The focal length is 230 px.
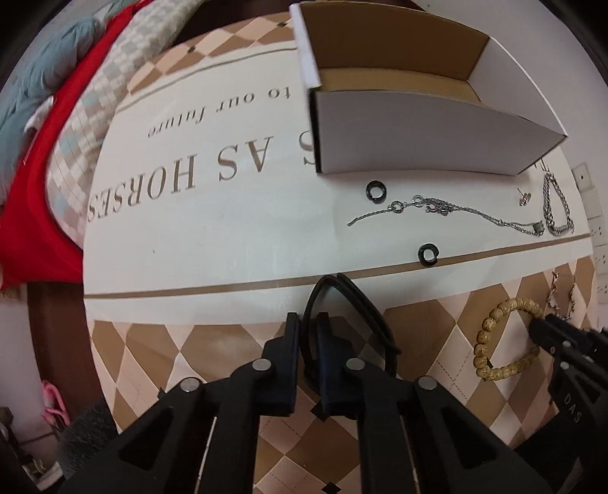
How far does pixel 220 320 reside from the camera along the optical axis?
5.40 inches

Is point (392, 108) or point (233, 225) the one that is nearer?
point (392, 108)

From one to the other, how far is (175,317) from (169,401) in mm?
95

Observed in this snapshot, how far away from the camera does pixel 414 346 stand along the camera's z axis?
0.413 ft

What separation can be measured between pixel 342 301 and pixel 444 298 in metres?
0.067

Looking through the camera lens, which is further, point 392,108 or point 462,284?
point 462,284

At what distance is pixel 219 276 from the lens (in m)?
0.141

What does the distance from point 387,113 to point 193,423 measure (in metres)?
0.140

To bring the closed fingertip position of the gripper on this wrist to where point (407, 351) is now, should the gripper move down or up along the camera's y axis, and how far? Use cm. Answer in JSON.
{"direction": "down", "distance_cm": 2.3}

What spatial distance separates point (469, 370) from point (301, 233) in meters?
0.152

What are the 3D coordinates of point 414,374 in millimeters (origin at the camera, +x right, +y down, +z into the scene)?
(69, 74, 123)

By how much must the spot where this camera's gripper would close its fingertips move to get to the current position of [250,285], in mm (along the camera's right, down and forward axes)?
(-33, -18, 8)

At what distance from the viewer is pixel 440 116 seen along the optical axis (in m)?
0.083

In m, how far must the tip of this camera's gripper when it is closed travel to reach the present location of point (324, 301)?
0.015

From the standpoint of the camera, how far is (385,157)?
12.5 centimetres

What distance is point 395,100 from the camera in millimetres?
77

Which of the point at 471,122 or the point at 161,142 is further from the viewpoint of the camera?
the point at 161,142

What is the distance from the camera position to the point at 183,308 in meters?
0.140

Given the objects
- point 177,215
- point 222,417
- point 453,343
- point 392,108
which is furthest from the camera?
point 177,215

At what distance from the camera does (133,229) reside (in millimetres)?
152

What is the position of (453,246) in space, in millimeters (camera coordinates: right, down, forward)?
(98, -7, 132)

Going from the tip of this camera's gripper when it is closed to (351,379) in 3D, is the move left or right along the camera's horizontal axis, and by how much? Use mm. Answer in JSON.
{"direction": "right", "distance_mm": 17}

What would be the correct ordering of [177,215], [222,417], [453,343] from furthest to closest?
[177,215] → [453,343] → [222,417]

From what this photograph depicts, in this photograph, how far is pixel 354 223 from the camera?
0.455 ft

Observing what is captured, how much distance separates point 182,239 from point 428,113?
166 millimetres

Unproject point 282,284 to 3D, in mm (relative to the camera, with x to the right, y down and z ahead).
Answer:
(-14, 16, 137)

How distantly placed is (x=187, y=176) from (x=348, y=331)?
15.8 centimetres
